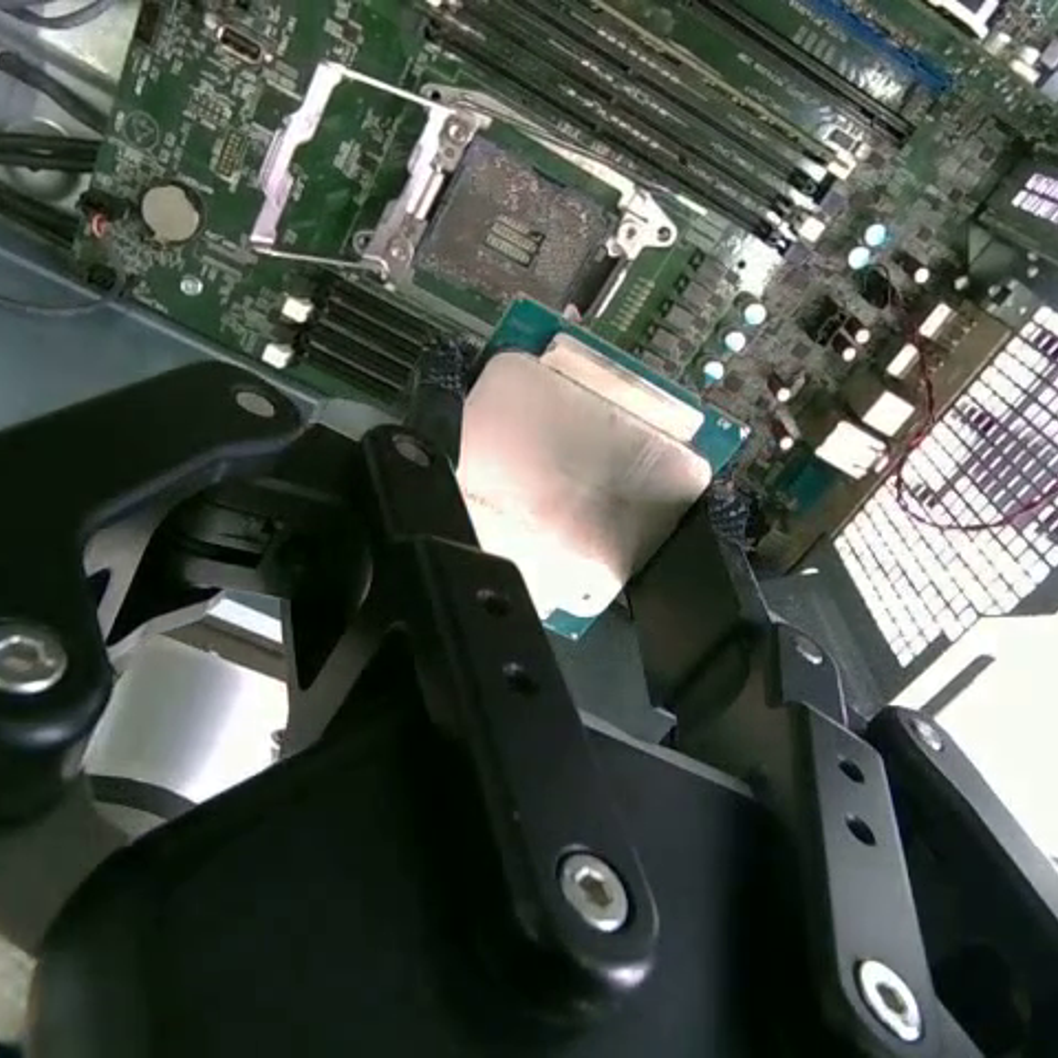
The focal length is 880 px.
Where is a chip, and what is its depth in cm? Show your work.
Pixel: (514, 232)
Endpoints: (443, 200), (580, 272)
Apparent size = √((580 − 443)² + (272 − 200)²) = 155 px
Actual size ≈ 5.6 cm
Distance = focal length × actual size ÷ apparent size = 880 × 5.6 ÷ 155 = 31.8 cm
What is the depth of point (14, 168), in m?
0.324
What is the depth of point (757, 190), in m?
0.309
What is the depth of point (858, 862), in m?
0.080
